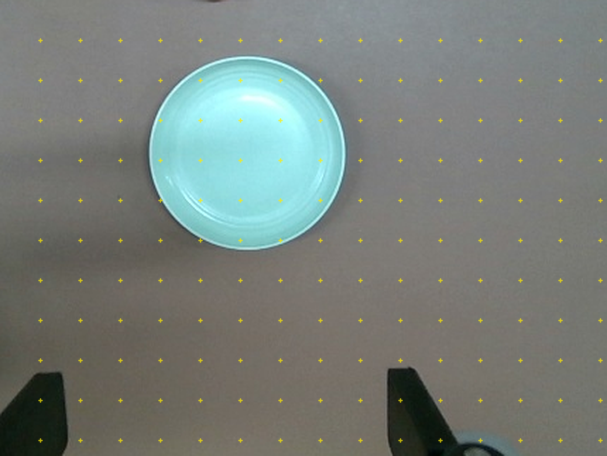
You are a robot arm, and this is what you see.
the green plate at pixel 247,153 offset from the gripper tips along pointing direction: 420 mm.
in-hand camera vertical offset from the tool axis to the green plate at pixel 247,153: Up 25 mm.
